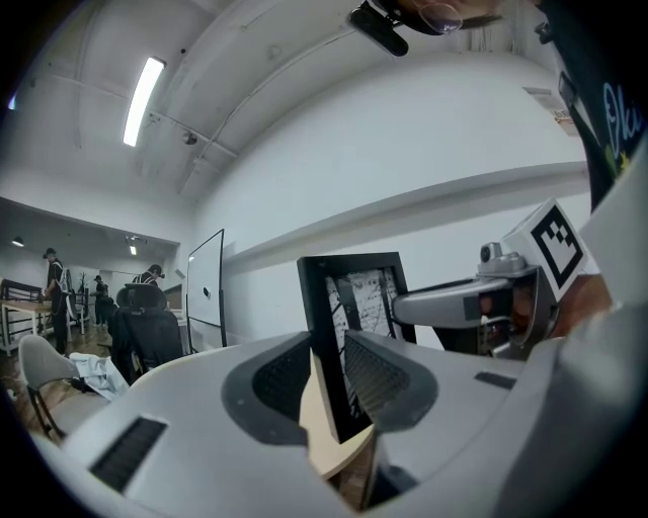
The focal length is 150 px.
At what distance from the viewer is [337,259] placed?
12.7 centimetres

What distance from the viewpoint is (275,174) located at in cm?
124.7

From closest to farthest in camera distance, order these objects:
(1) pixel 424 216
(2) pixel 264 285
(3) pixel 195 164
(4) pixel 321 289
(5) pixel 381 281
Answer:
1. (4) pixel 321 289
2. (5) pixel 381 281
3. (1) pixel 424 216
4. (2) pixel 264 285
5. (3) pixel 195 164

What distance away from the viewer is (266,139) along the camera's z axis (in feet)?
4.999

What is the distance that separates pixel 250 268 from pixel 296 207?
0.839 meters

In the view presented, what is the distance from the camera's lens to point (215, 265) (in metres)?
1.297

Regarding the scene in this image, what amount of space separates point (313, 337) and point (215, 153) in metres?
2.869

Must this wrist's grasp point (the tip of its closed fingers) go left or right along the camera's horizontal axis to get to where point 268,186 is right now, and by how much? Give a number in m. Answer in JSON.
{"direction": "left", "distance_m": 0.507}

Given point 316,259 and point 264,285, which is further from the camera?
point 264,285

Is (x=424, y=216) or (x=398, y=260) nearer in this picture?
(x=398, y=260)

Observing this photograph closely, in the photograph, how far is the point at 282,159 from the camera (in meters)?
1.242

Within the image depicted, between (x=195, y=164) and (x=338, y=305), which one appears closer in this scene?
(x=338, y=305)

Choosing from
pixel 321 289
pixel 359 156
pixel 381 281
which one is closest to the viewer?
pixel 321 289

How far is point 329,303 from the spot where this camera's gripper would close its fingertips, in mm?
20

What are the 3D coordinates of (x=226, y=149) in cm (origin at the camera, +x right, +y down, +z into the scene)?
(-141.6, -158.7, 171.0)

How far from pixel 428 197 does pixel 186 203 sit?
405.9 centimetres

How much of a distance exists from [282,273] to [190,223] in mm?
2993

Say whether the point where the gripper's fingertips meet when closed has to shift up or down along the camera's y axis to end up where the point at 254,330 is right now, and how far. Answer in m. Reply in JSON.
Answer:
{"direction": "down", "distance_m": 0.647}

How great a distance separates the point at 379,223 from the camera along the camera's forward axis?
85.9cm

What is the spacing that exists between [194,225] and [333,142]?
3088 millimetres

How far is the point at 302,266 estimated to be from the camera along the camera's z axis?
0.114m

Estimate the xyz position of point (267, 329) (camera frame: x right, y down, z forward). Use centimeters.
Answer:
(-49.2, 62.7, 122.4)

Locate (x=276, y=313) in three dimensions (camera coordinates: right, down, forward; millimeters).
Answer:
(-388, 456, 1190)

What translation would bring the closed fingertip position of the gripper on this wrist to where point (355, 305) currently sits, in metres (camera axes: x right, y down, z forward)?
(0.020, -0.013, 0.017)

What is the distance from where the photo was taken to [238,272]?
158.7 cm

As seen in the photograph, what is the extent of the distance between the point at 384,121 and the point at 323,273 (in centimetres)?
121.4

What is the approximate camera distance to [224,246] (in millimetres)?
1548
